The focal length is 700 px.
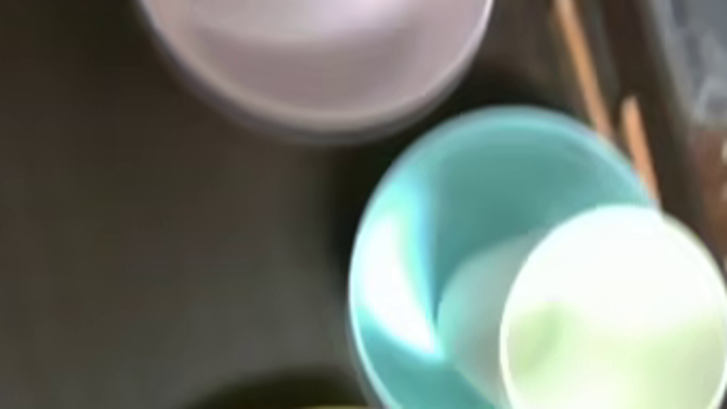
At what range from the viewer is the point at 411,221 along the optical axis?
0.253 m

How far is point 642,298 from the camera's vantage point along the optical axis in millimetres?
225

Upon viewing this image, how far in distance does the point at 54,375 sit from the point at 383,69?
15.8 centimetres

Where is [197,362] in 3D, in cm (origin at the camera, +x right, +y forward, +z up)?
(-6.0, 25.1, -5.8)

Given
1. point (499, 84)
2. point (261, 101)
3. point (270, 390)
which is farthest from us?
point (499, 84)

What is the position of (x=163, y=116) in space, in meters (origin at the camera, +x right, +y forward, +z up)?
(-0.072, 0.258, 0.031)

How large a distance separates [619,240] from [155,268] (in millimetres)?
159

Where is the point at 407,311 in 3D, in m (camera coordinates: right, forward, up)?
(0.017, 0.263, -0.041)

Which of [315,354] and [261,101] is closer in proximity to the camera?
[261,101]

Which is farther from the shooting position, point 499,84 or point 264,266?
point 499,84

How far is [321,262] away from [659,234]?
0.122 meters

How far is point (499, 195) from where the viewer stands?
0.832 feet

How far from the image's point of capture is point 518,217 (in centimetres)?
25.8

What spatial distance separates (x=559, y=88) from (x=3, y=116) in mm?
211

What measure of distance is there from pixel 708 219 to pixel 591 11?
106mm

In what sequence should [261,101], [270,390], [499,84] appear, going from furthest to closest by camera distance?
1. [499,84]
2. [270,390]
3. [261,101]

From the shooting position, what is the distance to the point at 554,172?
0.813 feet

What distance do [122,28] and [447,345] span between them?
0.163 meters

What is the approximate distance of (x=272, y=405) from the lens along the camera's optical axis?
0.254 metres

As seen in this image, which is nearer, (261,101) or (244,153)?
(261,101)

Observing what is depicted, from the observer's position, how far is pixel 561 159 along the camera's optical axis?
24.5 cm

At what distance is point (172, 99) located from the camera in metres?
0.260

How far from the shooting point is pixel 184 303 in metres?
0.252
